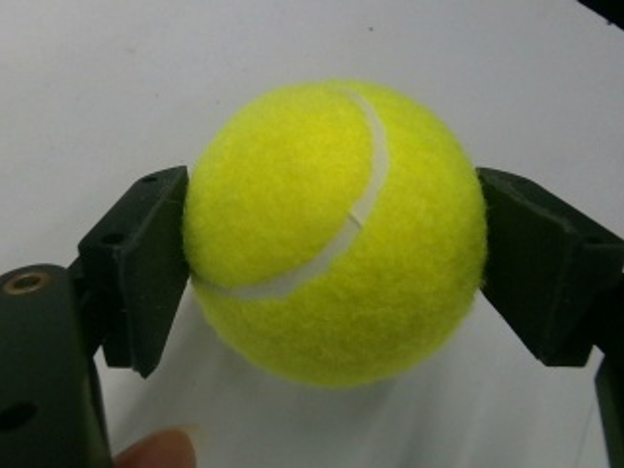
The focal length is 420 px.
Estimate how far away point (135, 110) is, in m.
0.150
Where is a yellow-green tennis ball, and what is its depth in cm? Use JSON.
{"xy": [334, 215], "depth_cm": 7.8}
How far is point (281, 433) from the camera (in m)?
0.120
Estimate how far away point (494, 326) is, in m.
0.149
